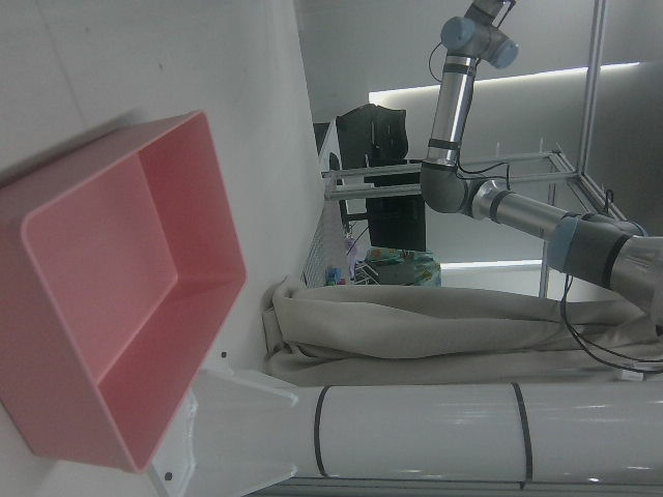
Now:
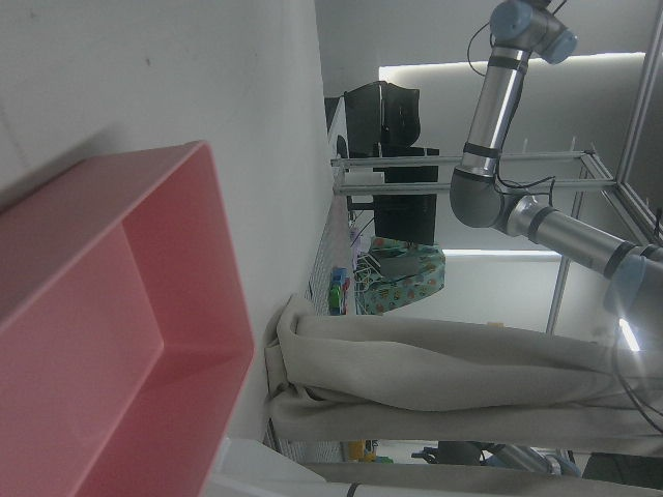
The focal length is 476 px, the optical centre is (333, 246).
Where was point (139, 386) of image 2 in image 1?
[160, 301]
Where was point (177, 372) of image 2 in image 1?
[188, 293]
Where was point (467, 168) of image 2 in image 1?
[433, 160]
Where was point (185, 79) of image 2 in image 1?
[188, 82]
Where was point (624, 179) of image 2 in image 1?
[583, 171]
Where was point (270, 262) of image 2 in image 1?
[265, 242]
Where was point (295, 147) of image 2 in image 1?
[284, 151]
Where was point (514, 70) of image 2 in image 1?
[464, 75]
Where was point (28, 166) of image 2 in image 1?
[86, 125]
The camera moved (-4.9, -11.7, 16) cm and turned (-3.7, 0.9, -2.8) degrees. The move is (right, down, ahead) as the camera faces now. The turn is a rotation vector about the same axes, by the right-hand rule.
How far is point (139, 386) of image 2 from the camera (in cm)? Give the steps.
In image 1: (160, 301)
Lens distortion: small
Without the rotation = (160, 301) rotated by (3.7, -0.9, 2.8) degrees = (151, 262)
Disparity in y = 262 - 386 = -124 px
Pixels from centre = 262 - 246 = 16 px
Depth = (focal length * move down - pixels from centre * move ahead) / disparity = (476 * (-11.7) - 16 * 16) / (-124) = (-5569.2 - 256) / (-124) = -5825.2 / (-124) = 47.0 cm
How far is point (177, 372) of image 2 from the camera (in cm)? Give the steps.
In image 1: (188, 293)
Lens distortion: small
Without the rotation = (188, 293) rotated by (3.7, -0.9, 2.8) degrees = (179, 255)
Disparity in y = 255 - 372 = -117 px
Pixels from centre = 255 - 246 = 9 px
Depth = (focal length * move down - pixels from centre * move ahead) / disparity = (476 * (-11.7) - 9 * 16) / (-117) = (-5569.2 - 144) / (-117) = -5713.2 / (-117) = 48.8 cm
